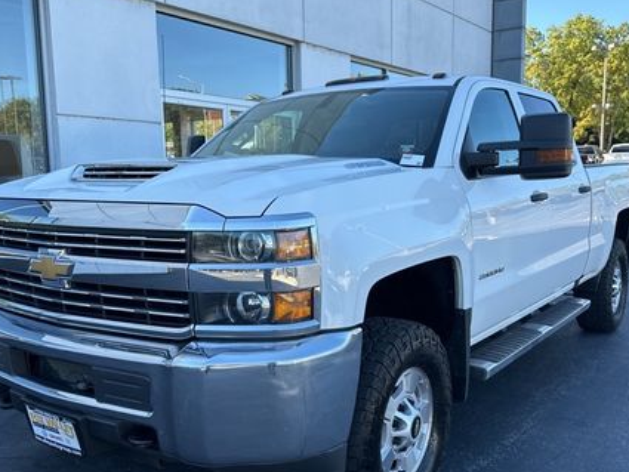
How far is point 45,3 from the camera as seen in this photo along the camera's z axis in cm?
706

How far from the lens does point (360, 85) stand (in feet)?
14.8

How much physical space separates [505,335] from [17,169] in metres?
5.30

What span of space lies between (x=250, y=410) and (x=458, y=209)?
5.11 ft

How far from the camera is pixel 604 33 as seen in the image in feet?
201

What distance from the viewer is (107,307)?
2.65 metres

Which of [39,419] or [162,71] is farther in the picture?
[162,71]

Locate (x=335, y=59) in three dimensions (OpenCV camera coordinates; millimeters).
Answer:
(334, -2844, 11442)

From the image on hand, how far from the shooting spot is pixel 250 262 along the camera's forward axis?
7.85 feet

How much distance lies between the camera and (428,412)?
320cm

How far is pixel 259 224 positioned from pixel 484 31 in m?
15.9

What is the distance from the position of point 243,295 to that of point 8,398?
1.37 m

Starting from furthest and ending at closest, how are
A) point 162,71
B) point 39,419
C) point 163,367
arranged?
point 162,71, point 39,419, point 163,367

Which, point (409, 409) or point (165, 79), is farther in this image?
point (165, 79)

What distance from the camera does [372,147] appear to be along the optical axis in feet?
12.1

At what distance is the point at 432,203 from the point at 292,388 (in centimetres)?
125

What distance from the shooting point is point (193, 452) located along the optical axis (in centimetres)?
237

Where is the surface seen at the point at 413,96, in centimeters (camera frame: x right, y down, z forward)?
(57, -79, 404)

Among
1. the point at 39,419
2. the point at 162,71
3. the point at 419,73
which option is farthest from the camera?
the point at 419,73

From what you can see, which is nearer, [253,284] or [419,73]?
[253,284]

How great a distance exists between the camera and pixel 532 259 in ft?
14.1

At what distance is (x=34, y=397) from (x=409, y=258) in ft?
5.35

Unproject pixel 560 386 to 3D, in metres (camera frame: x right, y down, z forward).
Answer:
(1.75, 1.08, 4.95)
